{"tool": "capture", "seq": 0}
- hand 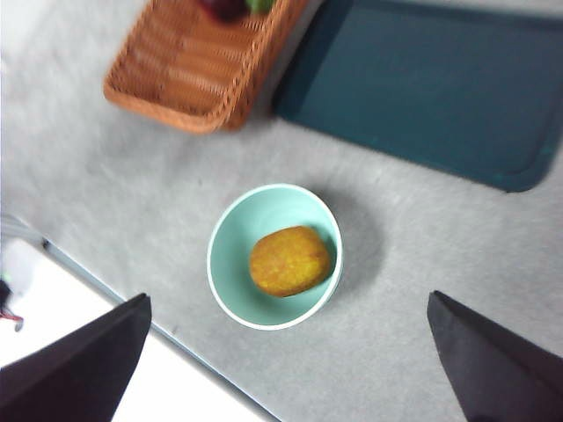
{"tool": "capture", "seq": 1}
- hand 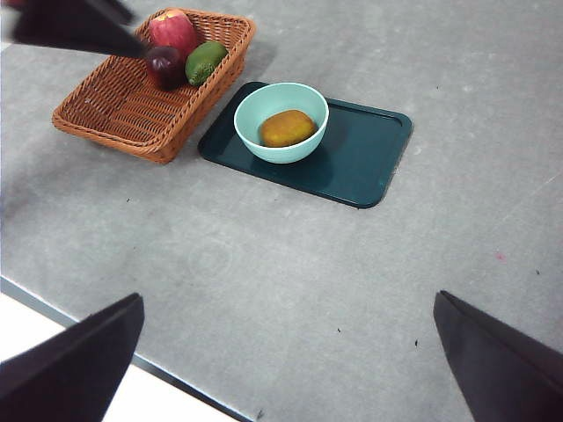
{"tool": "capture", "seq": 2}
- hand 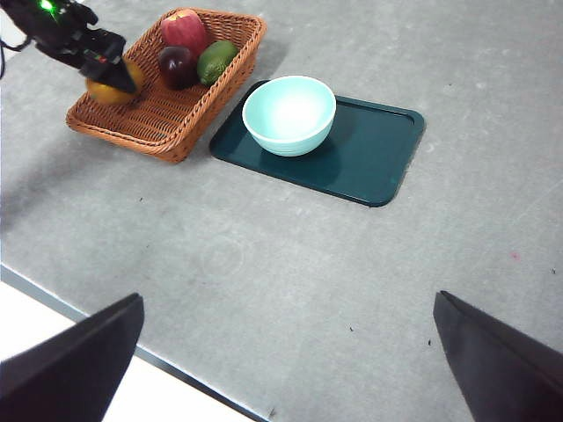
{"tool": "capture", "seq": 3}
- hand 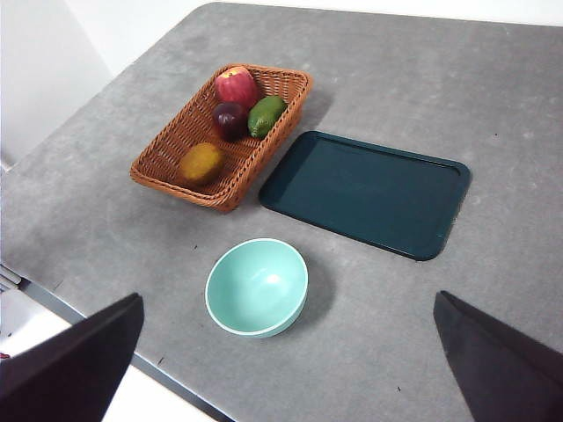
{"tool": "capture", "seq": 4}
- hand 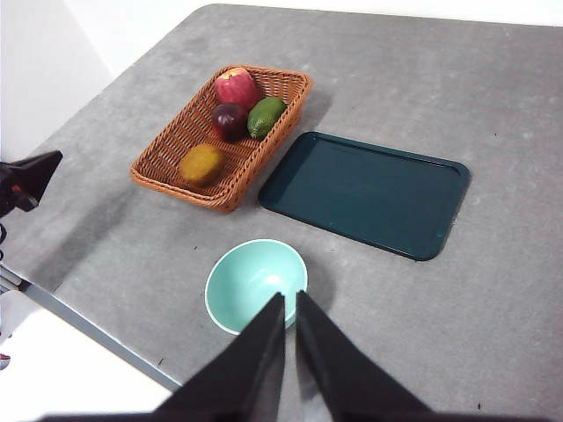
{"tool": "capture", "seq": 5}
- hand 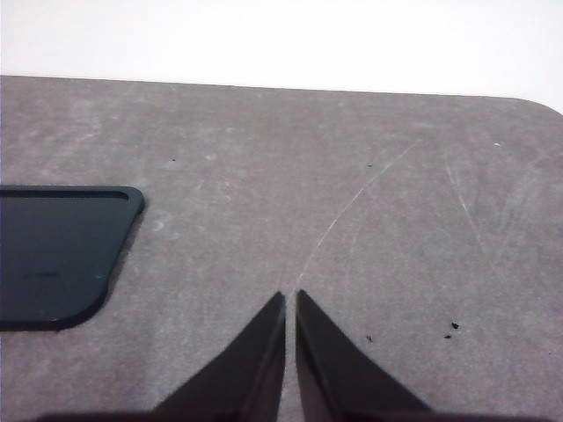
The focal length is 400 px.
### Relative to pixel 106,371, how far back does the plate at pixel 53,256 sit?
7.0 cm

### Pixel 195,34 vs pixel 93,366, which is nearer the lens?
pixel 93,366

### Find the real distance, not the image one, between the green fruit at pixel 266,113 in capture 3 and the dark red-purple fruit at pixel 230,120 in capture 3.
5.9 cm

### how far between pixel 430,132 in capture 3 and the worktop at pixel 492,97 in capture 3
11.6 cm

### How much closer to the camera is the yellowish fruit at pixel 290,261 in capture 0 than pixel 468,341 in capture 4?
8.9 cm

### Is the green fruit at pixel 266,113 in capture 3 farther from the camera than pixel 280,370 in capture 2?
yep

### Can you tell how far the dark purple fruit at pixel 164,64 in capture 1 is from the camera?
58.5 cm

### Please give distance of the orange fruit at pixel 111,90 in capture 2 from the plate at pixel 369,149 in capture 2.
37.0 cm

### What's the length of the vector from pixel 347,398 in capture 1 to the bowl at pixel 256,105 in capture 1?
36.9 cm

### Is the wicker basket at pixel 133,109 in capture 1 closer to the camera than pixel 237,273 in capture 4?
nope

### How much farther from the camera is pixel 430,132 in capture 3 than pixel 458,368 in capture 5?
36.0 cm

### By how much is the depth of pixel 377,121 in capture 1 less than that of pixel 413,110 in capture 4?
8.9 cm

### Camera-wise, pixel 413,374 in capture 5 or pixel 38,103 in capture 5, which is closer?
pixel 413,374 in capture 5

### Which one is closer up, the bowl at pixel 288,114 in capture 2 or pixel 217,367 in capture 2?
pixel 217,367 in capture 2

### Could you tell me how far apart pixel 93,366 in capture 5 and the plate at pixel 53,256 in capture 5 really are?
10.7 cm

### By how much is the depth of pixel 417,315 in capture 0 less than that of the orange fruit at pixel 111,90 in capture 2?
24.6 cm

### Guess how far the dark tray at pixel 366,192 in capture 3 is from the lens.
55.5 cm

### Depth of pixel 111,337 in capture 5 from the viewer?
24.5 cm

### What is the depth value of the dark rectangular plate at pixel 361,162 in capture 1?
51.2 cm

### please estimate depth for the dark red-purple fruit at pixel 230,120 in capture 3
63.2 cm

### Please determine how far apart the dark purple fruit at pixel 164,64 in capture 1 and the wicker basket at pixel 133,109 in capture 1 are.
8.8 cm

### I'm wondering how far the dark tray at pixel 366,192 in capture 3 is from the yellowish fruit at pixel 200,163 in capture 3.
24.5 cm

